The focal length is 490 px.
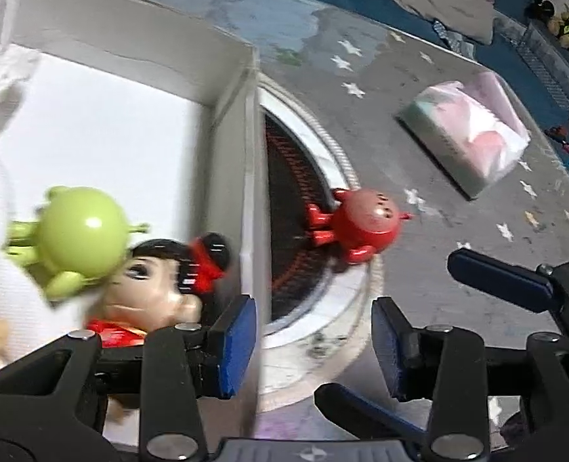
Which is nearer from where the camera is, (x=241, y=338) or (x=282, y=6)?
(x=241, y=338)

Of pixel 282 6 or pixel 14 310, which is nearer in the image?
pixel 14 310

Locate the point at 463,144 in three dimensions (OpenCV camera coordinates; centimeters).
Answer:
(18.3, -8.7, 47.0)

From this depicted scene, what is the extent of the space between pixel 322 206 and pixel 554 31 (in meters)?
2.38

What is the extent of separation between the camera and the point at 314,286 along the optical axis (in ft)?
1.12

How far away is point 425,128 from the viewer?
0.50 metres

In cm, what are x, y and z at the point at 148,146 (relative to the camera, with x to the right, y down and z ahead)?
(-9.6, -5.8, 33.0)

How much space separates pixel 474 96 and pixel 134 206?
0.41m

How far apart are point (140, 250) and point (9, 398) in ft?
0.53

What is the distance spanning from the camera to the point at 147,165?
32.1 centimetres

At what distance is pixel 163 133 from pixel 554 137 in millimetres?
1755

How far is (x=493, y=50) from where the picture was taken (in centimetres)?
195.8

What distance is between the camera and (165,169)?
326 millimetres

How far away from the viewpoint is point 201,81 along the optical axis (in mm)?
365

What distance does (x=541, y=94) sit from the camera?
1.91 metres

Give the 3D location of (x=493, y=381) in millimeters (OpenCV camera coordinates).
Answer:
(44, 33, 94)

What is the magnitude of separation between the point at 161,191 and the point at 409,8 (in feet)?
5.91

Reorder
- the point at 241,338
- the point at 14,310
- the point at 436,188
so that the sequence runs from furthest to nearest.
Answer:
the point at 436,188, the point at 14,310, the point at 241,338

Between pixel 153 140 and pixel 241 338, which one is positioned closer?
pixel 241 338

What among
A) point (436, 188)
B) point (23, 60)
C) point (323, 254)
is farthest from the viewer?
point (436, 188)

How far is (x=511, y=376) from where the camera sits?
0.09m

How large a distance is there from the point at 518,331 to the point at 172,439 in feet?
1.36

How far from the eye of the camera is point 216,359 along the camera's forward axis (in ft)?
0.34
